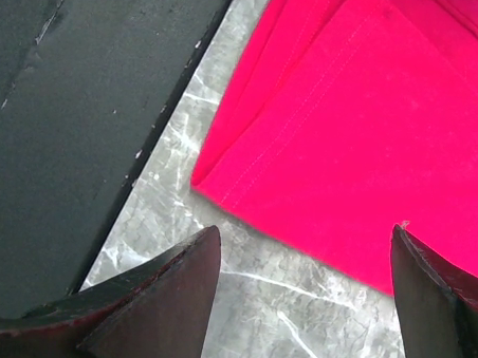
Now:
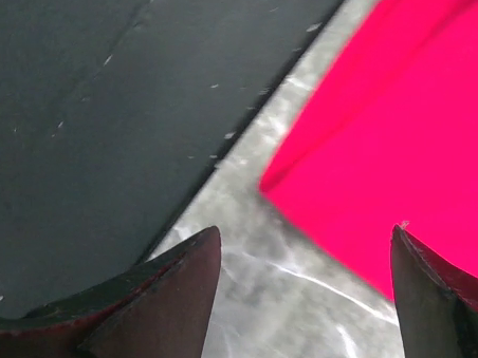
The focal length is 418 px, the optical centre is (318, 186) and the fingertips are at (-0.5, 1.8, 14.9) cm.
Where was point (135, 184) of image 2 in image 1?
[55, 215]
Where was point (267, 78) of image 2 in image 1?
[164, 97]
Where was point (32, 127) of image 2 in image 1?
out of view
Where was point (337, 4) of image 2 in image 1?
[219, 19]
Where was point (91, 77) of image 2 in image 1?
out of view
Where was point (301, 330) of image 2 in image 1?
[244, 323]
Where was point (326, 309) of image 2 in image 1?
[263, 299]
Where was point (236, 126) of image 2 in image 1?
[143, 144]
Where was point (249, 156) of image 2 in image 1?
[161, 171]
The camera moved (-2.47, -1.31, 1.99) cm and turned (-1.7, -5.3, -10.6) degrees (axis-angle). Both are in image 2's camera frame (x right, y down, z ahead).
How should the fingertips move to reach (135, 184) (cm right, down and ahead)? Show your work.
In image 1: (55, 215)
Lens distortion: small, but the parallax is too slight for a reliable depth
Estimated depth ~ 19.4 cm
Right of the camera = (x - centre x) * depth / focal length = (135 - 318) * 19.4 / 418 = -8.5 cm
Down from the camera = (y - centre y) * depth / focal length = (184 - 186) * 19.4 / 418 = -0.1 cm
From the fingertips = (right, down, depth) - fingertips = (-8.5, -0.1, 19.4) - (-0.5, 1.8, 14.9) = (-8.0, -1.9, 4.5) cm
Would closing now pinch that exact spot? no
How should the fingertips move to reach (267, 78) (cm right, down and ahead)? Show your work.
In image 1: (164, 97)
Lens distortion: small
Without the rotation = (164, 97) rotated by (1.7, 5.3, 10.6) degrees = (225, 64)
Disparity in x = 225 - 267 = -42 px
Pixels from centre = 225 - 318 = -93 px
Depth = (focal length * move right - pixels from centre * move ahead) / disparity = (418 * (-2.47) - (-93) * 1.99) / (-42) = (-1032.46 - (-185.07)) / (-42) = -847.39 / (-42) = 20.2 cm
Right of the camera = (x - centre x) * depth / focal length = (267 - 318) * 20.2 / 418 = -2.5 cm
Down from the camera = (y - centre y) * depth / focal length = (78 - 186) * 20.2 / 418 = -5.2 cm
From the fingertips = (right, down, depth) - fingertips = (-2.5, -5.2, 20.2) - (-0.5, 1.8, 14.9) = (-2.0, -7.0, 5.3) cm
Would closing now pinch that exact spot? no
